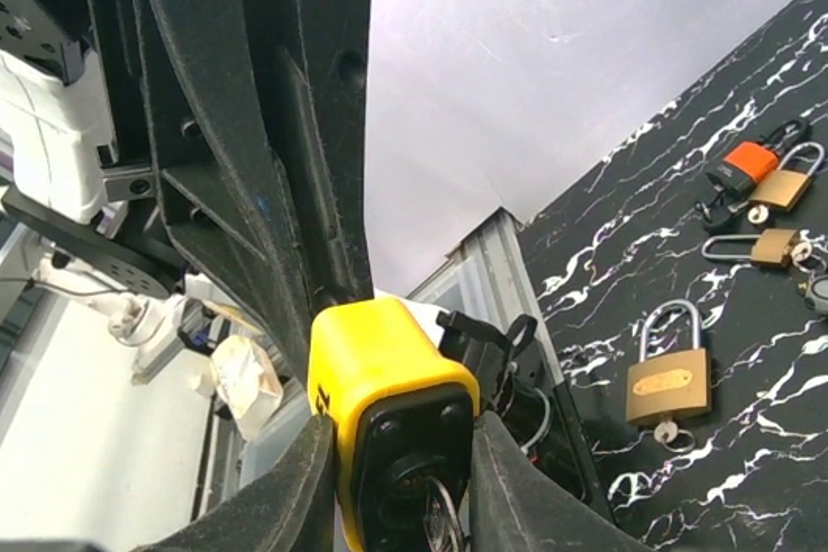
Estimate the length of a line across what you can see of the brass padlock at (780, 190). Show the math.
Real size: about 8.3 cm
Endpoints: (752, 222), (821, 145)
Size in pixels = sqrt((821 - 752)^2 + (222 - 145)^2) = 103 px
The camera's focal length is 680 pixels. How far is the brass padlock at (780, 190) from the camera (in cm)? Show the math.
Distance from the camera = focal length * real size / size in pixels = 680 * 8.3 / 103 = 54.8 cm
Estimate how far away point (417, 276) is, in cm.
89.9
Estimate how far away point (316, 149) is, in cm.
17.1
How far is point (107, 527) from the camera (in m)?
2.407
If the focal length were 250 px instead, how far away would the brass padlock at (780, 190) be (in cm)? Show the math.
Distance from the camera = focal length * real size / size in pixels = 250 * 8.3 / 103 = 20.1 cm
